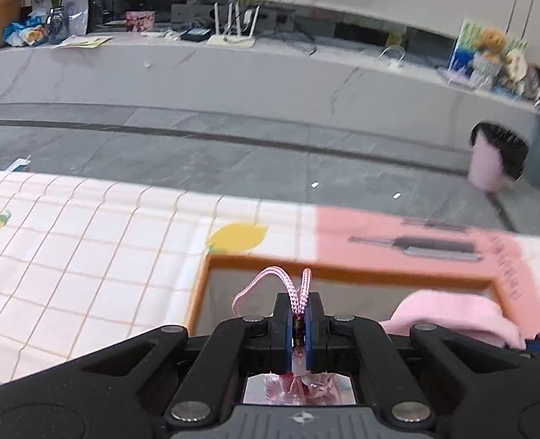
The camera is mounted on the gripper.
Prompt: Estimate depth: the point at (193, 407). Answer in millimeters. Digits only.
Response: 64

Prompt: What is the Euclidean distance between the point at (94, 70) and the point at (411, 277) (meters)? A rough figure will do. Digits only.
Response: 1.71

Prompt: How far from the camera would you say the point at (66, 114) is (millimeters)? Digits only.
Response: 1534

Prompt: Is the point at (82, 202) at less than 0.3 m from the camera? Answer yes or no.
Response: no

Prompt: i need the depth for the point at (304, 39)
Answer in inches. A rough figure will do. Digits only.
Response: 62

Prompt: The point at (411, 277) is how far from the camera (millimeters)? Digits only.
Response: 246

